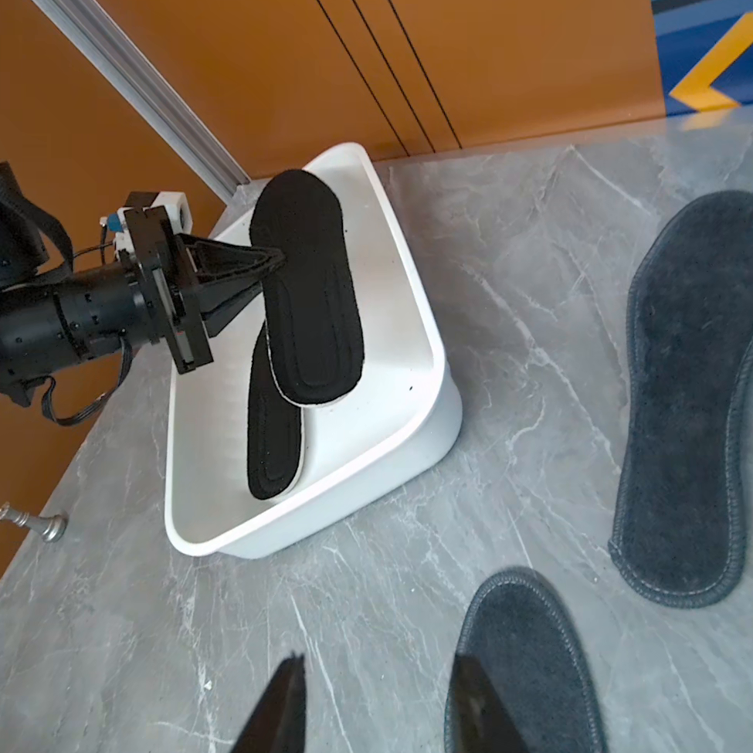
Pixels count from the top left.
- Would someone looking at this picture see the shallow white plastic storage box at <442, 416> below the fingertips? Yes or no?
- No.
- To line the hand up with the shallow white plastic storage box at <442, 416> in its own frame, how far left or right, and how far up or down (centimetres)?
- 4.0 centimetres to the right, 7.9 centimetres down.
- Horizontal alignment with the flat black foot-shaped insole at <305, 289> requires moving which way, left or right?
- Left.
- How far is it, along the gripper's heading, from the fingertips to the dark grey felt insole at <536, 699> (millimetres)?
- ~119 millimetres.
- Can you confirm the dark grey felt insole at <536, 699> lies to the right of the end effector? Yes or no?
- Yes.
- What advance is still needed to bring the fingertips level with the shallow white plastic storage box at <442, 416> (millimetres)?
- ~235 millimetres.
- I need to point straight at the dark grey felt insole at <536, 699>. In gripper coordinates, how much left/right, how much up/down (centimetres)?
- 8.4 centimetres to the right, 17.7 centimetres down.
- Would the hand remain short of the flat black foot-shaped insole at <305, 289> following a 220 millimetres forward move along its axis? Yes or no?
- Yes.
